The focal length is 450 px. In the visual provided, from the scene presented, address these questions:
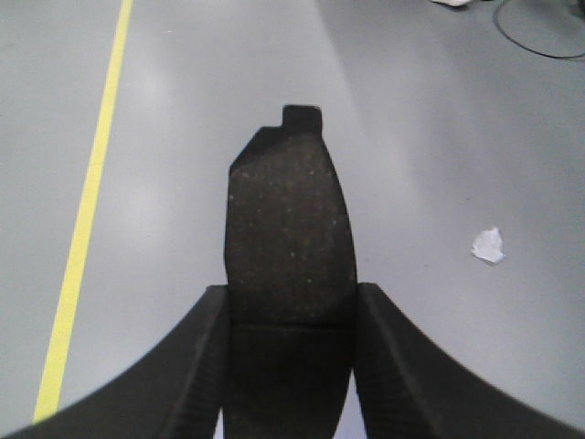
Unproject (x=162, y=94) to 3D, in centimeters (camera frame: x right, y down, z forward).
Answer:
(-54.9, -46.5, 190.6)

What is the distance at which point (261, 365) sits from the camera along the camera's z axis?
120 mm

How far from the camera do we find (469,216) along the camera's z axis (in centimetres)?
134.3

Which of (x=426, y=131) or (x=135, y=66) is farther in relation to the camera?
(x=135, y=66)

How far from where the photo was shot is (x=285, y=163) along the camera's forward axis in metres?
0.119

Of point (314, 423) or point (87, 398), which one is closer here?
point (87, 398)

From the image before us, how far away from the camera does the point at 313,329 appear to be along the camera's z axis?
0.391ft

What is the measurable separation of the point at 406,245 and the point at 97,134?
1256 mm

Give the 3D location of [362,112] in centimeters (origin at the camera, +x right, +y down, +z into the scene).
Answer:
(26.4, -35.1, 170.4)

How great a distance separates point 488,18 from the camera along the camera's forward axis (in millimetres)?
2040

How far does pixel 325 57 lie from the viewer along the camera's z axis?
1963mm

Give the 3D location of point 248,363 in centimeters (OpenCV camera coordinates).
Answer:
(-1.2, 4.2, 12.0)

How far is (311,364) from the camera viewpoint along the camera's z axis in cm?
12.1

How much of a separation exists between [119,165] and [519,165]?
136.6 centimetres

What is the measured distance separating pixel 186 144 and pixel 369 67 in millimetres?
822

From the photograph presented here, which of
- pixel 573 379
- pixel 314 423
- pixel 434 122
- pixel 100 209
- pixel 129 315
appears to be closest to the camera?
pixel 314 423

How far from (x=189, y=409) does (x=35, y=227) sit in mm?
1619

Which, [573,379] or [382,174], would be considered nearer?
[573,379]

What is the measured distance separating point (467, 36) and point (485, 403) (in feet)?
7.102

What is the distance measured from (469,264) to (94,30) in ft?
7.047

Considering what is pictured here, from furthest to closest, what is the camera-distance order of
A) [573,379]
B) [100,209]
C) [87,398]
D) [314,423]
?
[100,209], [573,379], [314,423], [87,398]

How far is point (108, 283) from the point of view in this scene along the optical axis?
4.282 ft

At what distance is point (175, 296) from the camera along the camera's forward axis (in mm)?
1259
